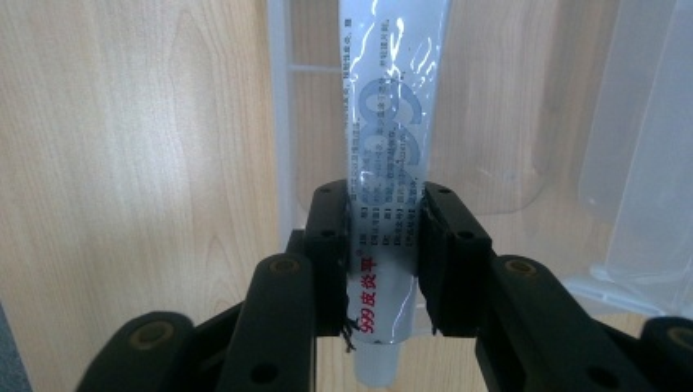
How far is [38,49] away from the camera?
17.6 cm

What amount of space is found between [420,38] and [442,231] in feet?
0.139

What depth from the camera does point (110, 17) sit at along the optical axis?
0.177 m

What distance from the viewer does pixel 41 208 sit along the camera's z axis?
0.199 metres

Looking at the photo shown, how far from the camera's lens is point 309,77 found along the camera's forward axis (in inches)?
7.93

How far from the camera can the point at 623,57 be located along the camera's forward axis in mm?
229

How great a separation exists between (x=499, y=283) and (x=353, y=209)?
38 mm

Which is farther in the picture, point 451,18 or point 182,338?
point 451,18

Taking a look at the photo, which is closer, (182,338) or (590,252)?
(182,338)

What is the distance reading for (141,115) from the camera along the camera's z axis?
0.193 metres

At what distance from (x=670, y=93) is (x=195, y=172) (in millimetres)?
318

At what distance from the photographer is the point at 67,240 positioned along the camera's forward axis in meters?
0.207

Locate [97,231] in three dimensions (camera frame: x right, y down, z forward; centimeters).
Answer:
(-14.7, 2.1, 20.8)

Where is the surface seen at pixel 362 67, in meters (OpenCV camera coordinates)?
(0.004, -0.028, 0.079)

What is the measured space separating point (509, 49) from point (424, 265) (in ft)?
0.597

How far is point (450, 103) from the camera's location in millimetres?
219

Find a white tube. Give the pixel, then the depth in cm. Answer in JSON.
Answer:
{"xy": [388, 147], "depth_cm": 8.4}

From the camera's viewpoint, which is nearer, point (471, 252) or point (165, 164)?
point (471, 252)
